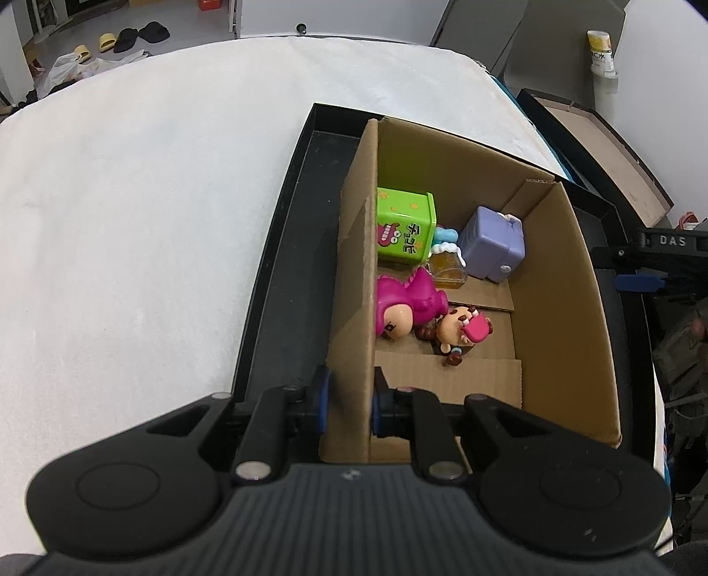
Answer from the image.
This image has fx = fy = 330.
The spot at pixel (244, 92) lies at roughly 0.316 meters from the camera.
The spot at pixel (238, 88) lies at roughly 0.318 meters from the camera.
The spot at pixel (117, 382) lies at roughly 0.183 meters from the camera.
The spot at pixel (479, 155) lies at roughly 0.200 meters from the camera.
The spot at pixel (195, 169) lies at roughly 0.264 meters from the camera.
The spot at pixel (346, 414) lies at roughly 0.128 meters from the camera.
